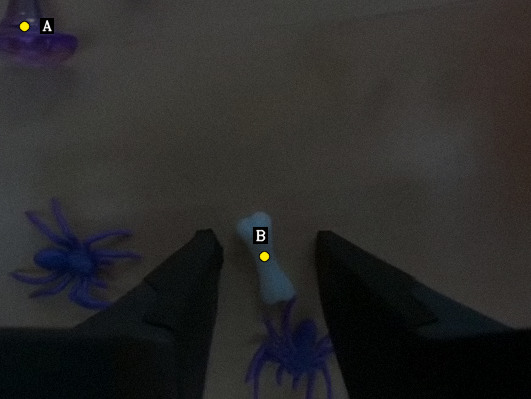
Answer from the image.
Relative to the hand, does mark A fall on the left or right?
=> left
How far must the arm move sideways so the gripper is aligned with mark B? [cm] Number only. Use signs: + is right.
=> -0.3
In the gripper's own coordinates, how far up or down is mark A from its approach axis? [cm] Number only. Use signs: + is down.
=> -5.8
